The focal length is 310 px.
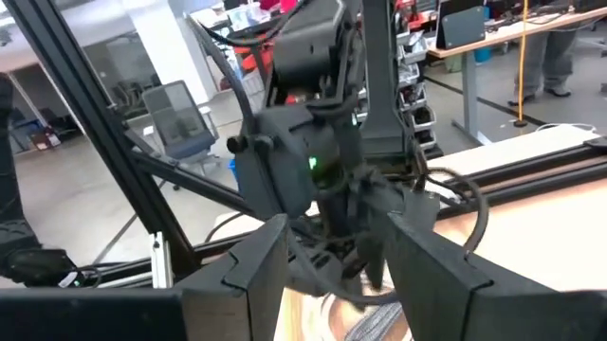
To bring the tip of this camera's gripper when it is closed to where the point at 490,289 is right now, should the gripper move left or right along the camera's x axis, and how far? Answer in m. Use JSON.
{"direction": "right", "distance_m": 0.024}

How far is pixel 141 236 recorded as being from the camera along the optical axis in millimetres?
2399

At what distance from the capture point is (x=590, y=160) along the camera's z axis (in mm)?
475

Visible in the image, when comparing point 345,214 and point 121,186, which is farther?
point 121,186

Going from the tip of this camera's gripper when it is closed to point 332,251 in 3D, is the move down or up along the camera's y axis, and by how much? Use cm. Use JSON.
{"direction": "down", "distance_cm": 5.2}

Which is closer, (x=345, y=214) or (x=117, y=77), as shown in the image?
(x=345, y=214)

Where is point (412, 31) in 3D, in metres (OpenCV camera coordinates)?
(0.657, -0.863, 1.864)

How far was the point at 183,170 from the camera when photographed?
441 mm

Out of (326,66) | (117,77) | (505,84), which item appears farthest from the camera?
(117,77)

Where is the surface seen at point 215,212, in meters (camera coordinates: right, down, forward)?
(-0.703, 0.321, 2.401)

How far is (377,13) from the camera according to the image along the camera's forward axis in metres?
0.39

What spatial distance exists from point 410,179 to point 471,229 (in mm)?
118

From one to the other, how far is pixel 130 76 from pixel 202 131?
7.096 ft

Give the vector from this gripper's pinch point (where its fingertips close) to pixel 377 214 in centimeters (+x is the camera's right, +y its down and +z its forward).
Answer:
(5.2, 1.9, 15.9)

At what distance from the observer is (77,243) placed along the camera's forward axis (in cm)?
254.1

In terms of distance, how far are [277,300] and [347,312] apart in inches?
12.45

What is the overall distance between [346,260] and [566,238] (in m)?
0.31

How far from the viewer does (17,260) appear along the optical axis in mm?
476

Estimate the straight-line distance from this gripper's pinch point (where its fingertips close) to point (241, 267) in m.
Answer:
0.05

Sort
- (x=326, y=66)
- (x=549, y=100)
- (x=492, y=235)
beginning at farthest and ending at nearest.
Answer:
1. (x=549, y=100)
2. (x=492, y=235)
3. (x=326, y=66)

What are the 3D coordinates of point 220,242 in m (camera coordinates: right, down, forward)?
(-0.150, 0.126, 0.540)

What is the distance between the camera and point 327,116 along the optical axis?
23.3 cm

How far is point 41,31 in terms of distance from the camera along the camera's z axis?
13.18 inches

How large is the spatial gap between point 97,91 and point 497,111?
296.4cm

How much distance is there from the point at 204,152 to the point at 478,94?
9.239 feet

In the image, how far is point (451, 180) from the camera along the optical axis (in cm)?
51.3

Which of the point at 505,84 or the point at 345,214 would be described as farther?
the point at 505,84
